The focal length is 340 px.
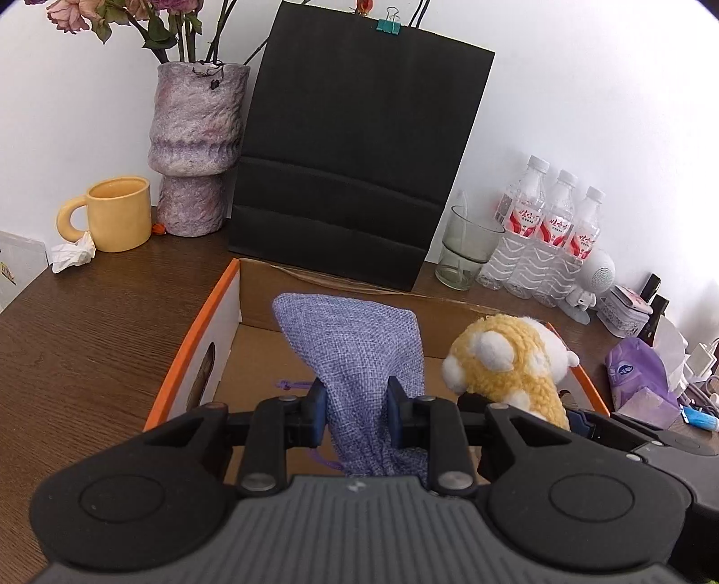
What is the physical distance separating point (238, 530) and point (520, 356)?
0.162 m

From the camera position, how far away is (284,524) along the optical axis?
47 millimetres

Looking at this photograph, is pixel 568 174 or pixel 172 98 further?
pixel 568 174

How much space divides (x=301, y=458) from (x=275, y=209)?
0.963 feet

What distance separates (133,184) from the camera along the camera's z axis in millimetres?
380

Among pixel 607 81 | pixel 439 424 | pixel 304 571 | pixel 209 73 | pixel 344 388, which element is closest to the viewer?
pixel 304 571

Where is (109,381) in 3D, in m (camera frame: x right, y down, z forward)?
(-0.209, 0.067, 0.218)

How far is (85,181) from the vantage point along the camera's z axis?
468mm

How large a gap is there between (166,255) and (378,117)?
1.014ft

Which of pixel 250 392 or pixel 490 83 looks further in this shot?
pixel 490 83

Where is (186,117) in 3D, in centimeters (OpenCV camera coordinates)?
(-20.5, -21.8, 31.7)

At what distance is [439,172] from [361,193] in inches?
3.78

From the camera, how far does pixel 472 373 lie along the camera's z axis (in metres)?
0.178

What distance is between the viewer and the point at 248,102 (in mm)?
384

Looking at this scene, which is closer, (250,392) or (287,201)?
(250,392)

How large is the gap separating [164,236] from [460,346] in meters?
0.420

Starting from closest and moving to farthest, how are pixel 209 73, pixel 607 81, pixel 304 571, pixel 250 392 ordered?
pixel 304 571 → pixel 250 392 → pixel 209 73 → pixel 607 81

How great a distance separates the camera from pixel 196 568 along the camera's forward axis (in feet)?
0.110

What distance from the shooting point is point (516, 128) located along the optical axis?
16.58 inches

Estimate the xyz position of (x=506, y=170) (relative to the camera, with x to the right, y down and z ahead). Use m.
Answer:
(0.232, -0.205, 0.461)

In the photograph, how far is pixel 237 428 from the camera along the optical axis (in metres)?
0.092

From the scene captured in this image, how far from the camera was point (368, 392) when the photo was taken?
138 millimetres

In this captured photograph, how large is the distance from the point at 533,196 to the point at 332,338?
429mm
